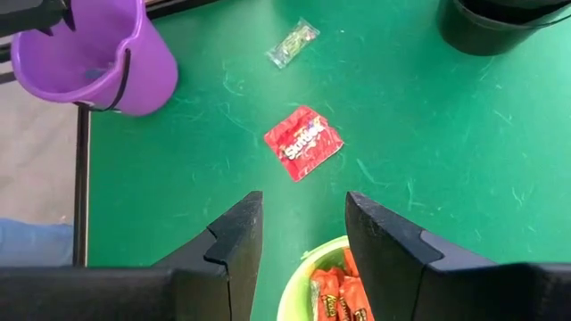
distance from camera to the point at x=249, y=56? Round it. 42 centimeters.
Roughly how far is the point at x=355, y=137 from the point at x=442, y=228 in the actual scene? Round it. 14 centimeters.
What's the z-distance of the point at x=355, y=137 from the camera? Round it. 37 centimeters.
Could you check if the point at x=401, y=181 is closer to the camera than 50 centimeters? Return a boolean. True
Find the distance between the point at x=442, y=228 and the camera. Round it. 33 centimeters.
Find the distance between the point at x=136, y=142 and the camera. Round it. 43 centimeters.
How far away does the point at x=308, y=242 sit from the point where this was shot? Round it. 35 centimeters.
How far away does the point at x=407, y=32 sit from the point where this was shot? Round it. 39 centimeters.
